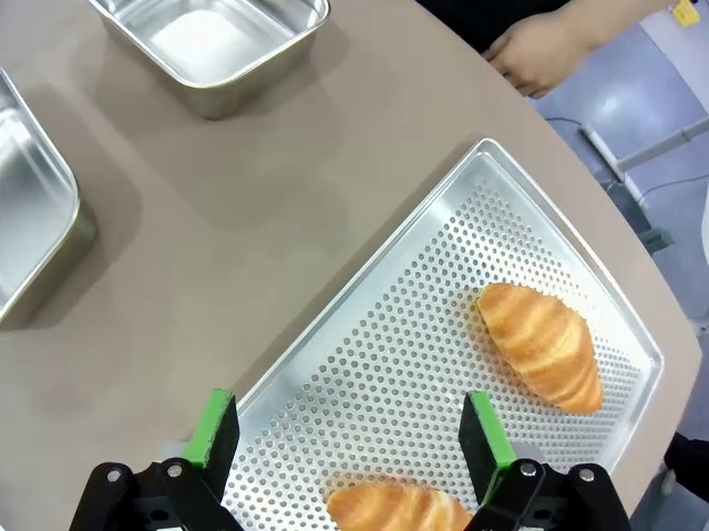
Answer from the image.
<question>depth of the surface at column 369, row 461</question>
<answer>259 millimeters</answer>
<question>Which is the more distant of the surface at column 576, row 455 and the surface at column 183, row 222?</question>
<answer>the surface at column 576, row 455</answer>
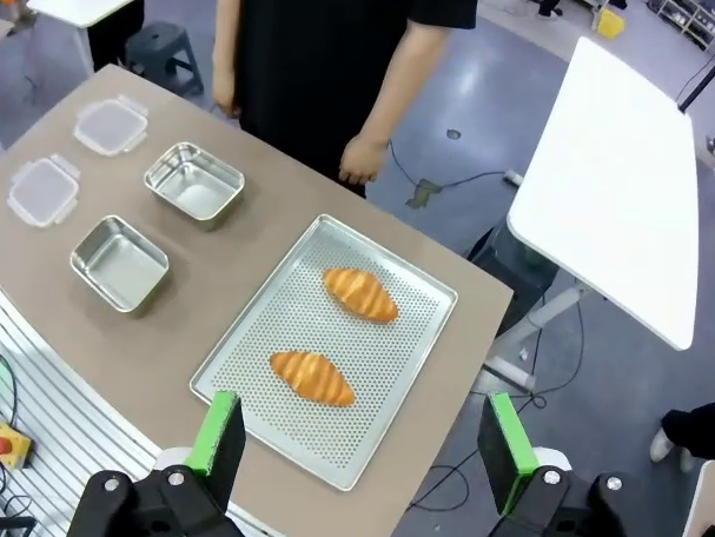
<question>depth of the croissants at column 313, row 377</question>
<answer>637 millimeters</answer>
<question>Which is the more distant of the surface at column 332, row 41 and the surface at column 14, row 112?</question>
<answer>the surface at column 14, row 112</answer>
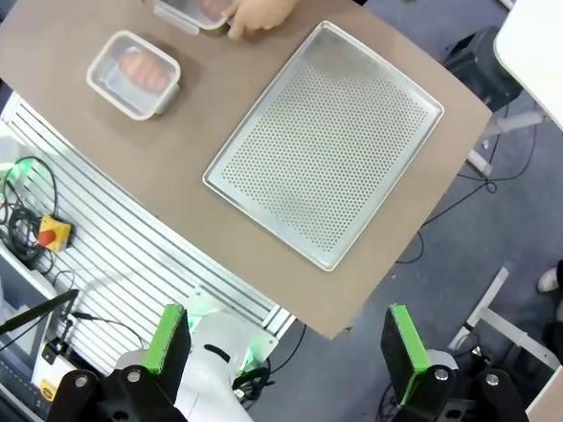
<question>depth of the tray at column 324, row 143</question>
<answer>648 millimeters</answer>
<question>Which is the more distant of the surface at column 138, row 304 and the surface at column 394, row 202?</question>
<answer>the surface at column 138, row 304</answer>
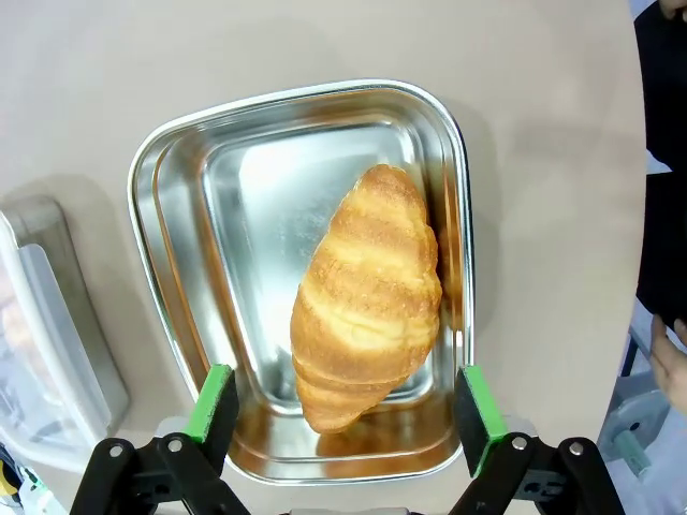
<question>depth of the surface at column 353, row 235</question>
<answer>158 millimeters</answer>
<question>Which is the more distant of the surface at column 373, row 421 and the golden croissant at column 368, row 293?</question>
<answer>the surface at column 373, row 421</answer>
